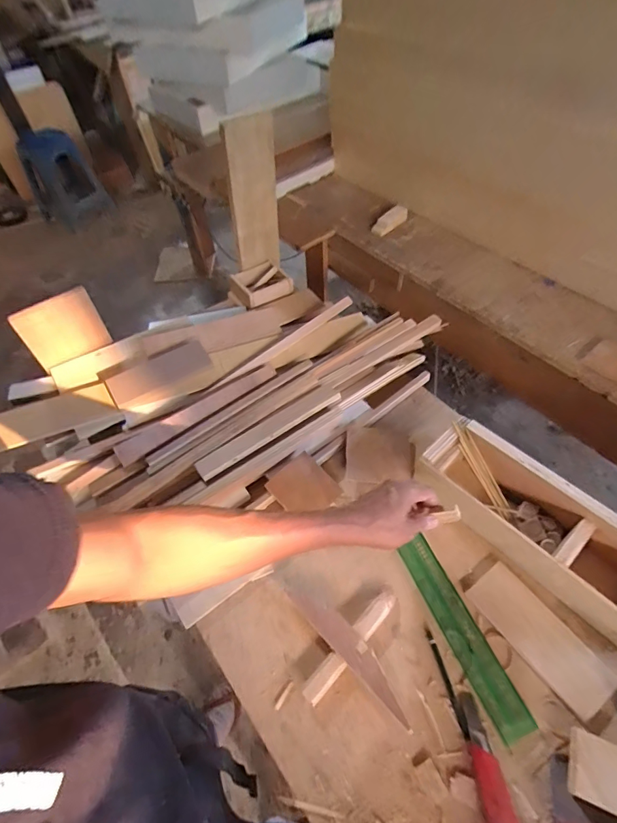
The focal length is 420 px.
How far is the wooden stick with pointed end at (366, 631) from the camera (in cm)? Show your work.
Opposite edges: (392, 594), (306, 699)
Real span ≈ 16.6 cm
Span in the image = sqrt((392 - 306)^2 + (699 - 594)^2) = 136 px
Distance = focal length * real span / span in the image = 420 * 16.6 / 136 = 51.3 cm
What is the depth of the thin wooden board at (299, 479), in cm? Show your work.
Opposite edges: (280, 466), (324, 509)
Real span ≈ 9.1 cm
Span in the image = sqrt((324 - 280)^2 + (509 - 466)^2) = 62 px
Distance = focal length * real span / span in the image = 420 * 9.1 / 62 = 61.6 cm
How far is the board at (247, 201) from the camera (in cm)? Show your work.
Opposite edges: (245, 115), (254, 268)
Real span ≈ 27.6 cm
Span in the image = sqrt((254 - 245)^2 + (268 - 115)^2) = 153 px
Distance = focal length * real span / span in the image = 420 * 27.6 / 153 = 75.8 cm
